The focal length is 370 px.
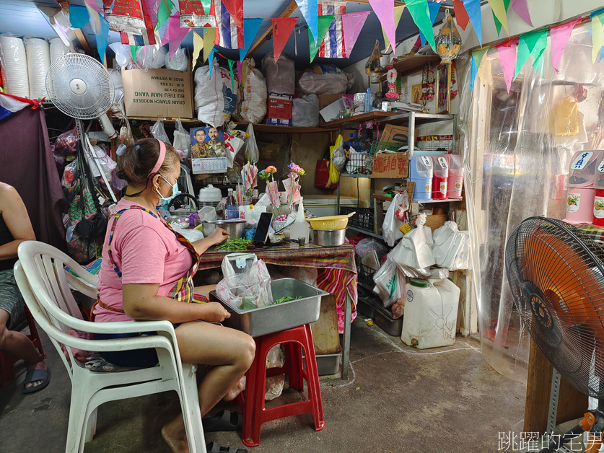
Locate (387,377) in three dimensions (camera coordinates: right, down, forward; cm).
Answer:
(57, 102, 251)

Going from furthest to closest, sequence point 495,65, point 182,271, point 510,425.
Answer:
point 495,65, point 510,425, point 182,271

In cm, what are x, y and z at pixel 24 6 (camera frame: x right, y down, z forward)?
(-222, -176, 299)

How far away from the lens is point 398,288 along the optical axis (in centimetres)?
313

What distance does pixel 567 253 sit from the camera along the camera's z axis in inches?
48.9

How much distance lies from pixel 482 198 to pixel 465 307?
92cm

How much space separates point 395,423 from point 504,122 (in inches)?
85.5

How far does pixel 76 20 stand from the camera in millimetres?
2320

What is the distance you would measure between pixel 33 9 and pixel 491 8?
137 inches

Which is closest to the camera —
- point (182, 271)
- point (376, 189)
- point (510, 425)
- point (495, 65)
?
point (182, 271)

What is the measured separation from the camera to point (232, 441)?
1919 millimetres

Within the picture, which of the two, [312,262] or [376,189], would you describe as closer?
[312,262]

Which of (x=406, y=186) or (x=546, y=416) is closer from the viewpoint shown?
(x=546, y=416)

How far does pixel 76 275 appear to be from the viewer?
211cm

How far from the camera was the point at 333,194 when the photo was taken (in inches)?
195

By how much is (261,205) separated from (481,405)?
1.89 meters

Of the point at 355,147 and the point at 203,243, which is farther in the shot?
the point at 355,147

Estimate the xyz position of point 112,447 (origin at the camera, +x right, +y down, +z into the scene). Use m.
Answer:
(-0.95, 1.11, 1.88)

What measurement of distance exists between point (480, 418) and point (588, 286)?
1.30 meters

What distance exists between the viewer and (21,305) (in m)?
2.34

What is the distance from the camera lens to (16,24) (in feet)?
11.2

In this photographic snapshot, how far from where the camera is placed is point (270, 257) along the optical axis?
2168 millimetres

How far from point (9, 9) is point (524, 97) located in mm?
4025
